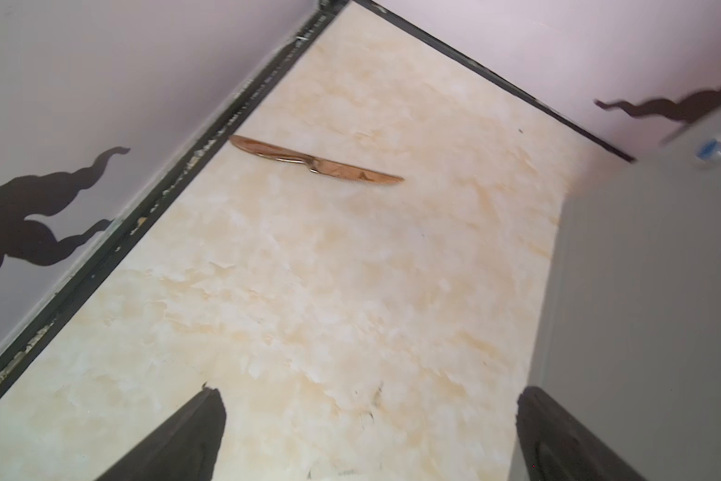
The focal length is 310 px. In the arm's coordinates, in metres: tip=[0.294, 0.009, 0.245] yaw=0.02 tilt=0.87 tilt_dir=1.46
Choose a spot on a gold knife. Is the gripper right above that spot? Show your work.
Gold knife: pixel (327, 167)
Spot straight below the gripper: (328, 384)
Error right in the image: about -0.011 m
Error up in the image: about 0.229 m
Image right, in the arm's axes = (cos(yaw), sin(yaw)) = (cos(0.02), sin(0.02)) = (1.000, 0.020)
Image up, in the arm's axes = (-sin(yaw), cos(yaw)) = (-0.020, 1.000)
Move = error right * image right + error up * image up = -0.011 * (1.000, 0.020) + 0.229 * (-0.020, 1.000) = (-0.016, 0.229) m
New position = tip + move = (0.294, 0.009) + (-0.016, 0.229) = (0.278, 0.238) m
Distance to move = sqrt((-0.016)^2 + 0.229^2) = 0.230 m
Lined up (within 0.02 m)? 0.230 >= 0.02, so no
